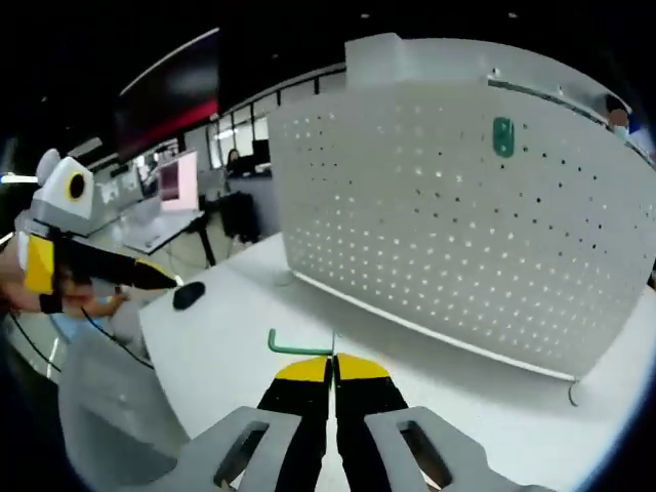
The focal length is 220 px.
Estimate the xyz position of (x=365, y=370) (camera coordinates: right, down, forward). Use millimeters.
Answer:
(15, 52, 87)

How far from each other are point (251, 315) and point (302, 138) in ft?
1.13

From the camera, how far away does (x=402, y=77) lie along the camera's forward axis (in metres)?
1.83

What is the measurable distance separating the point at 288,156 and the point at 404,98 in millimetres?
234

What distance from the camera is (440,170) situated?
0.721 ft

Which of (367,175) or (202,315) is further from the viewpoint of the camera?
(202,315)

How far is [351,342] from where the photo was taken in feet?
1.11

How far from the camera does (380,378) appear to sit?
7.9 cm

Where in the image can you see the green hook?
(298, 351)

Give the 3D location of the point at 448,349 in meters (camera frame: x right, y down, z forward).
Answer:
(0.192, 0.157, 0.298)

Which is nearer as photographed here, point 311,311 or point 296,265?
point 311,311

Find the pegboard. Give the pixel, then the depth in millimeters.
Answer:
(461, 235), 236 millimeters

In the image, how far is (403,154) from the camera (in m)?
0.24

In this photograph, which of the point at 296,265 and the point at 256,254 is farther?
the point at 256,254

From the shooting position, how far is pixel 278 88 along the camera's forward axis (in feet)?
11.41

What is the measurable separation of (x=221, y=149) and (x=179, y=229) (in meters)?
5.30

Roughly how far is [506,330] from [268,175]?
8.592 ft

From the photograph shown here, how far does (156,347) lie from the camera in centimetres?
30.5

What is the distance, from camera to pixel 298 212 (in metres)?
0.41
